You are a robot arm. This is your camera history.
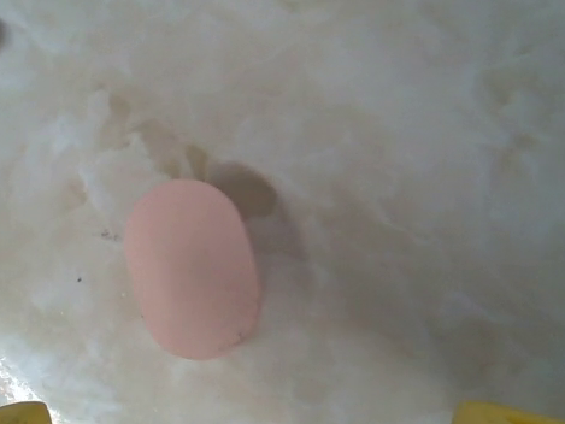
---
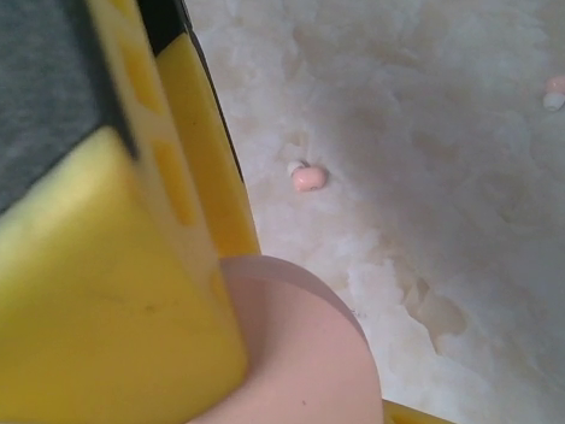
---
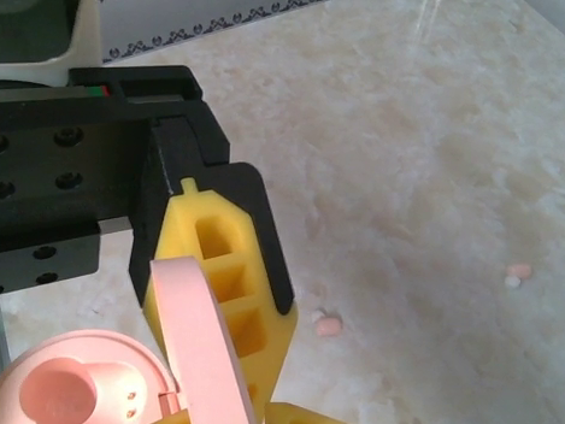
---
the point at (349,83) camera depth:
57 cm
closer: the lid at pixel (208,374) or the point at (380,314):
The lid at pixel (208,374)
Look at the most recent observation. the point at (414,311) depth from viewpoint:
41 cm
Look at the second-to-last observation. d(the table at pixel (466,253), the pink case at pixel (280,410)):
26 cm
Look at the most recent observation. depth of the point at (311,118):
53 cm
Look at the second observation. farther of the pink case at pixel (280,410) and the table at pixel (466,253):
The table
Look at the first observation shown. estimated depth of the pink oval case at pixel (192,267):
17 cm
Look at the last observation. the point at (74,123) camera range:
11 cm
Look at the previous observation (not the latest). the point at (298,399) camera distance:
6 cm
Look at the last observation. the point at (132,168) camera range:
13 cm
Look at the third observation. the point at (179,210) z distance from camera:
11 cm
